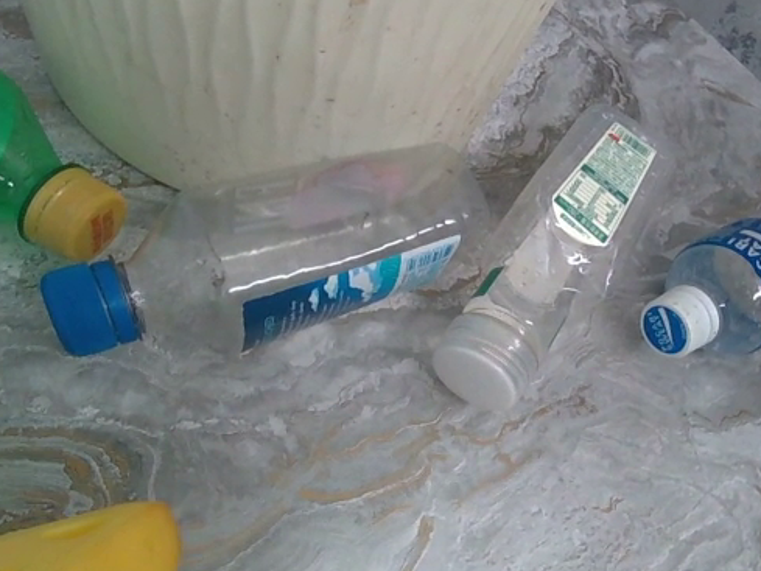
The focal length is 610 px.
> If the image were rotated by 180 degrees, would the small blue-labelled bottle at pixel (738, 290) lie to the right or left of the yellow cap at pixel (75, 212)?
left
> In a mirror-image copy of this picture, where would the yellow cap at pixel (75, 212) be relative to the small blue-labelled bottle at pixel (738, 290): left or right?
right
